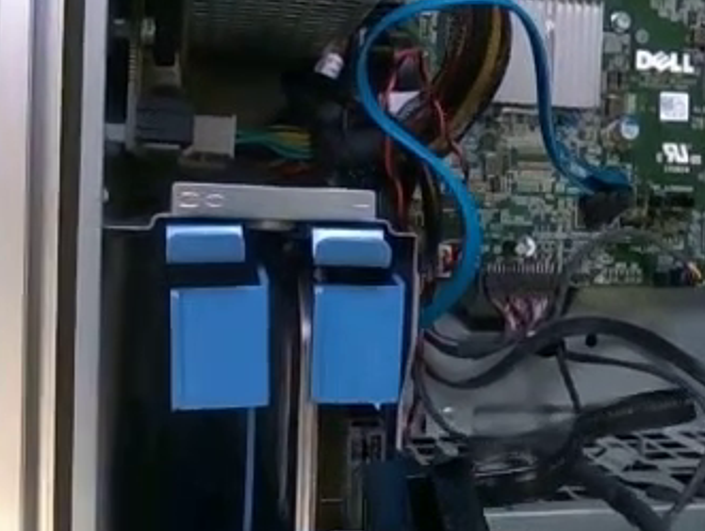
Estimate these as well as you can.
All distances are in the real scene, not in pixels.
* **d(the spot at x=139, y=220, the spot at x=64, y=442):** 4.8 cm
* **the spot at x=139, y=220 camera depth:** 17.9 cm
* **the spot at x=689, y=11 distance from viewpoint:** 34.3 cm
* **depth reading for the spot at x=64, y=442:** 16.7 cm
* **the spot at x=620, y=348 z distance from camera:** 36.1 cm
